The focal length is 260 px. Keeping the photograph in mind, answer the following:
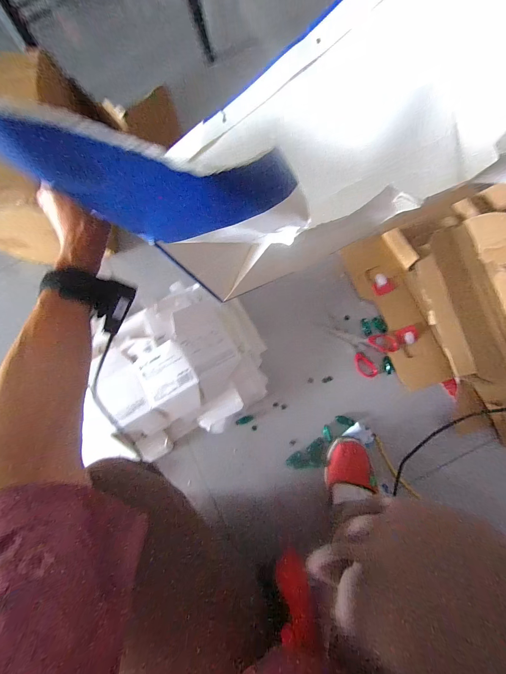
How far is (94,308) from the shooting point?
30.5 cm

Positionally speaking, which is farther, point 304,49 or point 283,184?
point 304,49

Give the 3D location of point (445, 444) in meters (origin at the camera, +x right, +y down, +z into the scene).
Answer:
(0.370, 0.207, 0.490)

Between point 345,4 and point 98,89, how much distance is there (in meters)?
1.039

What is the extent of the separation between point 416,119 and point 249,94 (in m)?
0.207

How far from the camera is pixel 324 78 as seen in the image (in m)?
0.306

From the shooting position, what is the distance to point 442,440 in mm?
491

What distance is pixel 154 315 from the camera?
19.84 inches

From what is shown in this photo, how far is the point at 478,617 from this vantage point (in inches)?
15.28

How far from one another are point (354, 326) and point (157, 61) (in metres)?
1.211

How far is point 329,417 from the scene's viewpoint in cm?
50.5

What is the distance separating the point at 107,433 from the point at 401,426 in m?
0.542

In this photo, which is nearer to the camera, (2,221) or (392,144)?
(392,144)

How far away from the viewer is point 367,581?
1.310 ft

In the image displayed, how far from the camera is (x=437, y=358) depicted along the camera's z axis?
1.626 ft

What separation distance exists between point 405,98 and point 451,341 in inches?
15.44

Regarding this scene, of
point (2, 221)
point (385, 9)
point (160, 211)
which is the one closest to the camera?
point (160, 211)

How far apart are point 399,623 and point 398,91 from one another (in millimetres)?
718

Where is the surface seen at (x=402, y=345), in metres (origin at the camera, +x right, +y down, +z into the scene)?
(0.297, 0.016, 0.506)

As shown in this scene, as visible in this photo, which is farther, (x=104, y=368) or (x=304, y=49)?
(x=104, y=368)

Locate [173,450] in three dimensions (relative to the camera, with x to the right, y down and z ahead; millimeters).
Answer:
(-159, 227, 508)

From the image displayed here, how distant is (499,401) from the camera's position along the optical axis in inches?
18.80

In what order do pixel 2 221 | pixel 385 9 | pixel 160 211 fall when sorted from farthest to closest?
1. pixel 2 221
2. pixel 385 9
3. pixel 160 211
